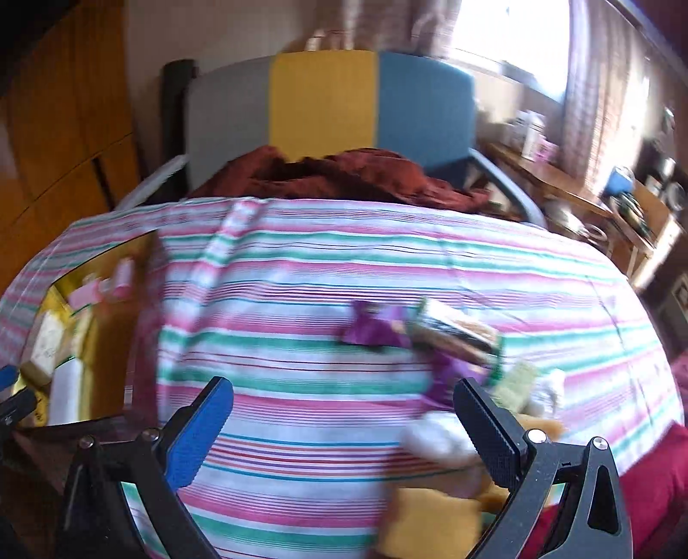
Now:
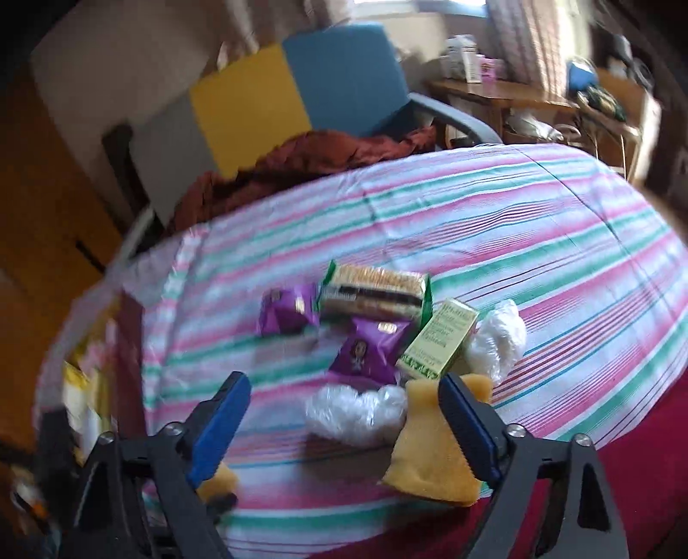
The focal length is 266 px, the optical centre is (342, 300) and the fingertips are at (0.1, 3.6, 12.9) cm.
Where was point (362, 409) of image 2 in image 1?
[462, 436]
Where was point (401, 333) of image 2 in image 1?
[484, 375]
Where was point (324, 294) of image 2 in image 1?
[417, 322]
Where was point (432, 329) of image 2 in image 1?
[509, 378]
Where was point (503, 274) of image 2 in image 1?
[546, 347]
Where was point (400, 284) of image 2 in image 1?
[480, 333]
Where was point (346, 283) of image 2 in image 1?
[437, 318]
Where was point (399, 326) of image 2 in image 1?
[480, 369]
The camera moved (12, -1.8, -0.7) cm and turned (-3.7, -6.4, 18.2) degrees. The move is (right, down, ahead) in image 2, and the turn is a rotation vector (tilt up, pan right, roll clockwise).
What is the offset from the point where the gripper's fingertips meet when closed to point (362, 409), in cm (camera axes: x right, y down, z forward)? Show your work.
Match in image 1: (462, 436)
Lens distortion: too large to triangulate
Estimated depth ≈ 15.8 cm
Right of the camera ≈ 1.2 cm
Down from the camera ≈ 6.9 cm
From the fingertips = (right, down, depth) - fingertips = (1.2, 6.9, 15.8) - (0.1, 3.6, 12.9) = (1.1, 3.3, 2.9) cm
Between the fingers? no
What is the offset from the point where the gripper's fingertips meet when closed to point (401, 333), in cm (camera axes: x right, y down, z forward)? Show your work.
Match in image 1: (484, 375)
Lens distortion: too large to triangulate
Estimated depth ≈ 20.5 cm
Right of the camera = (x - centre x) * depth / focal length = (401 - 342) * 20.5 / 266 = 4.5 cm
Down from the camera = (y - centre y) * depth / focal length = (333 - 300) * 20.5 / 266 = 2.5 cm
From the fingertips = (right, down, depth) - fingertips = (4.5, 2.5, 20.5) - (0.1, 3.6, 12.9) = (4.4, -1.1, 7.6) cm
Between the fingers? no
